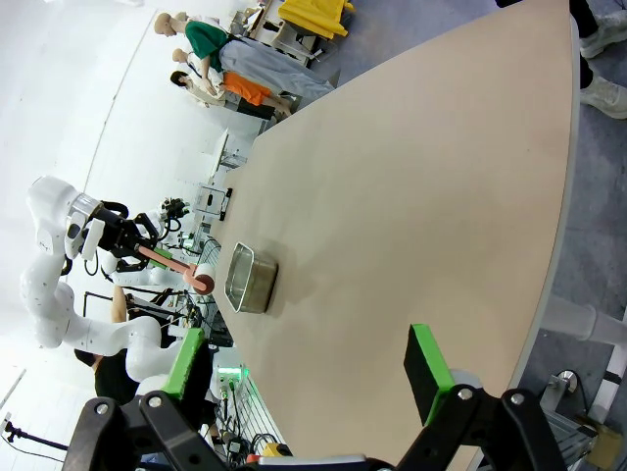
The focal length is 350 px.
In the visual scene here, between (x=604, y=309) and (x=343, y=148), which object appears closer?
(x=343, y=148)

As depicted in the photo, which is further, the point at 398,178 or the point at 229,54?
the point at 229,54

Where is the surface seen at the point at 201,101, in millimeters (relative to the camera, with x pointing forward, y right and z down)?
(4500, -1572, -1942)

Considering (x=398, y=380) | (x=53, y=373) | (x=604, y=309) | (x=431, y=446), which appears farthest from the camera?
(x=53, y=373)

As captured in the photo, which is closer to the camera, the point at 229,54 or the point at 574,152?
the point at 574,152

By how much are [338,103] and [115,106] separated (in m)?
4.747

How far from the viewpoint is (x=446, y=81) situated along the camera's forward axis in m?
0.364

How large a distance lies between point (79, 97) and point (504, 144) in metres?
5.265

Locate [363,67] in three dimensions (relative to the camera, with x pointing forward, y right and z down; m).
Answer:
(2.702, 0.411, -1.453)

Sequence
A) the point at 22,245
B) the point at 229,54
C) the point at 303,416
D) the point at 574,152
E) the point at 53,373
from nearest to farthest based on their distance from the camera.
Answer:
the point at 574,152
the point at 303,416
the point at 229,54
the point at 53,373
the point at 22,245

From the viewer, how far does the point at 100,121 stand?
403.7 cm

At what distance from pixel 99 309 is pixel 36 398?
1417 millimetres

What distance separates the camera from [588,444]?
1.888 feet

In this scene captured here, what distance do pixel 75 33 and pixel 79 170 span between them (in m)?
2.089

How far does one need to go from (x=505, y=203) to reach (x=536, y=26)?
0.184 meters

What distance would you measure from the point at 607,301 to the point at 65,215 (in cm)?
134.9

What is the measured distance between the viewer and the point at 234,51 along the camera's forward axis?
2.177 meters

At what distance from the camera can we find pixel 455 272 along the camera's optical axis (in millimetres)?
293

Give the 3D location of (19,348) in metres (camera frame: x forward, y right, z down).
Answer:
(3.222, -3.744, 1.353)

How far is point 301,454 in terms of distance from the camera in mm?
426

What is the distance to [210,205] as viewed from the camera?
8.861ft

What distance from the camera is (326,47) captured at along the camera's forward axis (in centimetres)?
378.5

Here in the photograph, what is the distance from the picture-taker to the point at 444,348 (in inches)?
11.00
